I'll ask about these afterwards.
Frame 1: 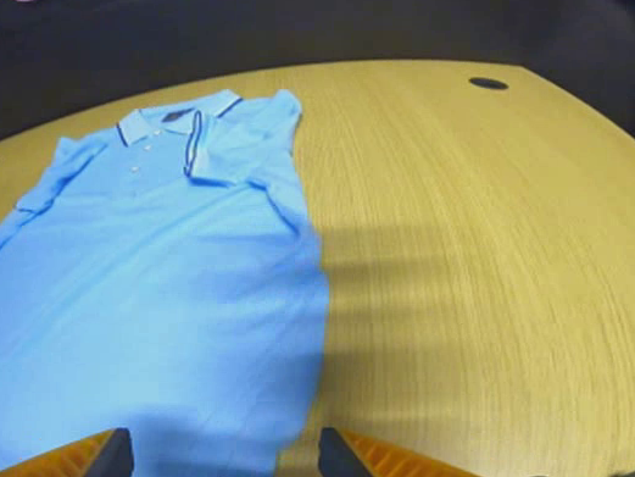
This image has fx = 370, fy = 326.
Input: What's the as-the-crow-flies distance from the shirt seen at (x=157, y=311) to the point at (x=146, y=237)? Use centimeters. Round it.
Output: 9 cm
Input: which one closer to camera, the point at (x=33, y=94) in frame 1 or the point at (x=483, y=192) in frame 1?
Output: the point at (x=483, y=192) in frame 1
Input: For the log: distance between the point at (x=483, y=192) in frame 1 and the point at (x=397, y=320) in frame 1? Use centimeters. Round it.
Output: 18 cm
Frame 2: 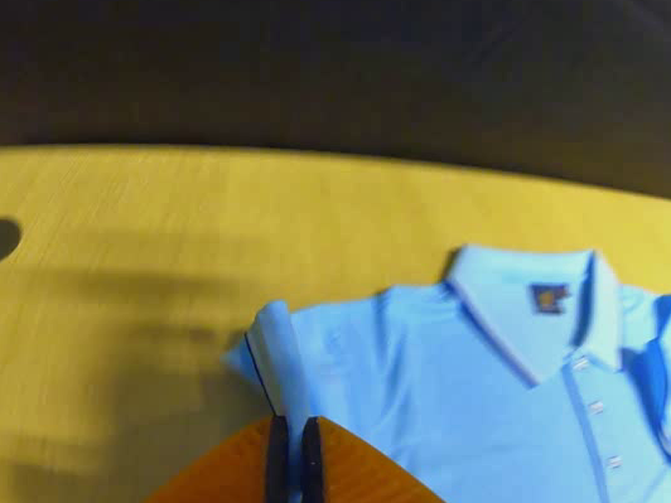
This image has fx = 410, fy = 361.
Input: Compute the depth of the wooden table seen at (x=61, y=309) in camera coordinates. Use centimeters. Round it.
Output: 20 cm
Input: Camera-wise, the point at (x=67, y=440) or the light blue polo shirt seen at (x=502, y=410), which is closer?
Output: the point at (x=67, y=440)
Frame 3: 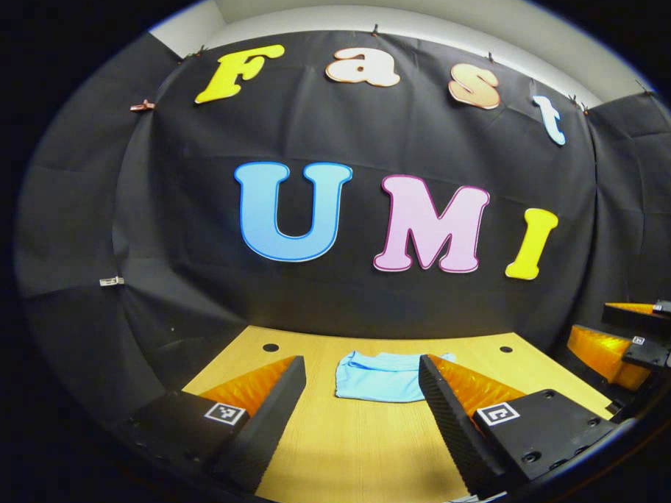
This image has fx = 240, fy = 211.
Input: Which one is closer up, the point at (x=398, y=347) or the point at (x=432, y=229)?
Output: the point at (x=432, y=229)
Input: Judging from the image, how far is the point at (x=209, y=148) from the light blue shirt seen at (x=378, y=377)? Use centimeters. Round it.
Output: 89 cm
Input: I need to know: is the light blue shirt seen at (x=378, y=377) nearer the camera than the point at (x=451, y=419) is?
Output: no
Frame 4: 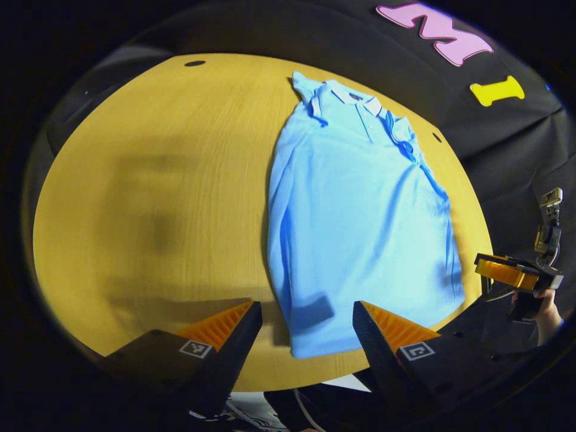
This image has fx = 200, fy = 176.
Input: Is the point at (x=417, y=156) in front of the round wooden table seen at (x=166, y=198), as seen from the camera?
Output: no
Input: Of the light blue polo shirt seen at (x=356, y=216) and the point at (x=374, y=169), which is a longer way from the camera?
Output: the point at (x=374, y=169)
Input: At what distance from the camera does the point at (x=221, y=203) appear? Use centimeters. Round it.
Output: 17 cm
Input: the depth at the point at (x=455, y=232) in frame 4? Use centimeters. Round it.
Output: 31 cm
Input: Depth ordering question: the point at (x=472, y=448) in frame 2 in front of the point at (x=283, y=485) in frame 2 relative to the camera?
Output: no
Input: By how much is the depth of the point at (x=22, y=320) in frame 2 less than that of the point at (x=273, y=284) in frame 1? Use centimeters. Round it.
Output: 8 cm
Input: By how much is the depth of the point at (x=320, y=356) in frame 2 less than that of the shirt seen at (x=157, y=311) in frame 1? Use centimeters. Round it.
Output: 4 cm
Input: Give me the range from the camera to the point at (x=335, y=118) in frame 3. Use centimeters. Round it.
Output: 57 cm
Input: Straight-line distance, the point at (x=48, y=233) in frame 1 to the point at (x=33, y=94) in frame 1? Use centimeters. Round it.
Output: 47 cm
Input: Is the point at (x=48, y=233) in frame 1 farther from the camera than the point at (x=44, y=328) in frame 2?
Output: yes
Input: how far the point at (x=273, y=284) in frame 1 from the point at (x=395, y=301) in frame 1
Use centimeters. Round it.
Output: 9 cm
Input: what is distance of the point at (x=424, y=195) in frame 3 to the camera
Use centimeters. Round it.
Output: 60 cm
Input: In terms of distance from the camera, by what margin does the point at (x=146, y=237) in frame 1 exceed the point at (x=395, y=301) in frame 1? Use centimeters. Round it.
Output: 6 cm
